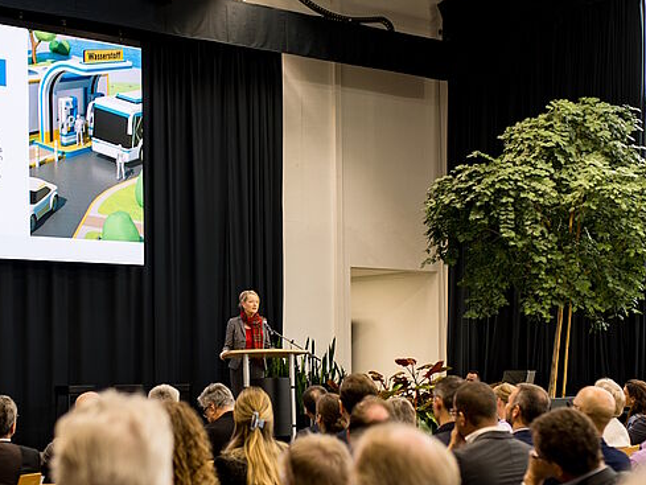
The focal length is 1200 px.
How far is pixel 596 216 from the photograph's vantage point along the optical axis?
9.70 meters

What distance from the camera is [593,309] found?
9.79m

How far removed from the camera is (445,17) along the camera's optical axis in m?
13.2

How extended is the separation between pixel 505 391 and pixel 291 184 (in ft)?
18.5

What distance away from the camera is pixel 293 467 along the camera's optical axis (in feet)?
8.97

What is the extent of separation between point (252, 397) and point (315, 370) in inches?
258

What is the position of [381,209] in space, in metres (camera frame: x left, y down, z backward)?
(-0.62, -0.35, -12.91)

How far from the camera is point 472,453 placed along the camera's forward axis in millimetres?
4373

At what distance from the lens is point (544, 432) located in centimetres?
341

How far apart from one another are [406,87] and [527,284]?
13.5 feet

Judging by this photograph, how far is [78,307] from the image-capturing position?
10.5 meters

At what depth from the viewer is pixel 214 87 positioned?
11.6m

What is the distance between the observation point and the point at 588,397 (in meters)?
4.97

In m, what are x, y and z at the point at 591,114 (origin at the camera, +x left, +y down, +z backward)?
(-2.22, -1.06, -10.14)

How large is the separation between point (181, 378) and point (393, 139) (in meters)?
3.74

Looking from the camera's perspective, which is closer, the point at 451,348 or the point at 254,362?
the point at 254,362

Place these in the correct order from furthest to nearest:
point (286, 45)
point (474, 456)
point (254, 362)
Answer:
point (286, 45), point (254, 362), point (474, 456)

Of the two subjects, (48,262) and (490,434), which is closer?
(490,434)

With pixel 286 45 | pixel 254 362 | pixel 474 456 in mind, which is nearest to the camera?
pixel 474 456

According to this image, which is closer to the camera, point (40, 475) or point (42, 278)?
point (40, 475)

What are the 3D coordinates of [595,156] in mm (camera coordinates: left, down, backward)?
(-2190, -692, -9847)

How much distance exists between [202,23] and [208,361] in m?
3.11

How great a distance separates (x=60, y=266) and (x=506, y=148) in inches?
155
